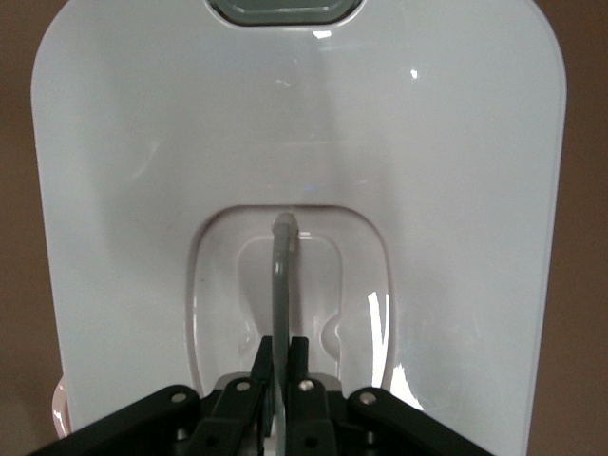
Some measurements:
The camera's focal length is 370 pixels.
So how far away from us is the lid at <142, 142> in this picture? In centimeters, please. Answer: Somewhere near 16.3 cm.
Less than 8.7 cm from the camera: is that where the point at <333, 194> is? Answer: No
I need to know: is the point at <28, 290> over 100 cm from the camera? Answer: No
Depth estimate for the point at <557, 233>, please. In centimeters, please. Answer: The depth is 36.8 cm.
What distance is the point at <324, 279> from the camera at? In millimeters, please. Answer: Estimated at 175 mm.
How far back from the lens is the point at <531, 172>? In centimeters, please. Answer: Close to 15.2 cm.
